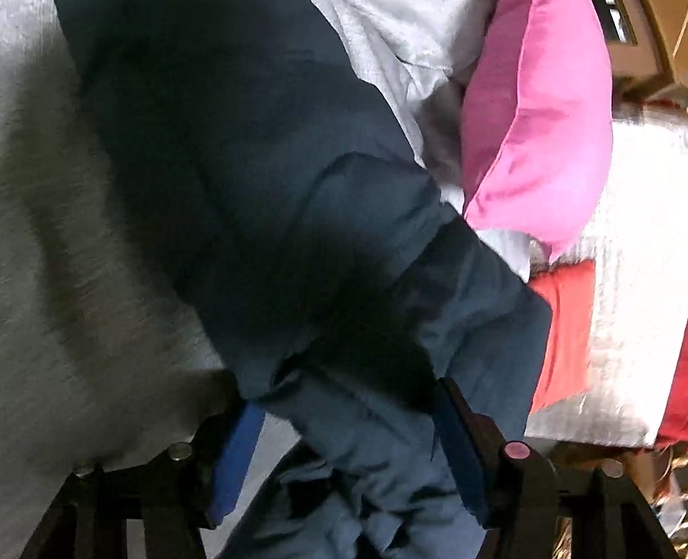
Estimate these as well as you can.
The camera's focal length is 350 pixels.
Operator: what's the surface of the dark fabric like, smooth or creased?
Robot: Creased, with loose folds
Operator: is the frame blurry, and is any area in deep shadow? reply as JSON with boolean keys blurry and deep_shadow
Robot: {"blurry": true, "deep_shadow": true}
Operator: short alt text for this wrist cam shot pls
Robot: Gripper over crumpled dark cloth
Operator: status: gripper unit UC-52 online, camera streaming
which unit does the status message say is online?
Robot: The status message says unit UC-52 is online.
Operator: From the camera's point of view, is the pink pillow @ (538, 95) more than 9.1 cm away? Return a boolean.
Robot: true
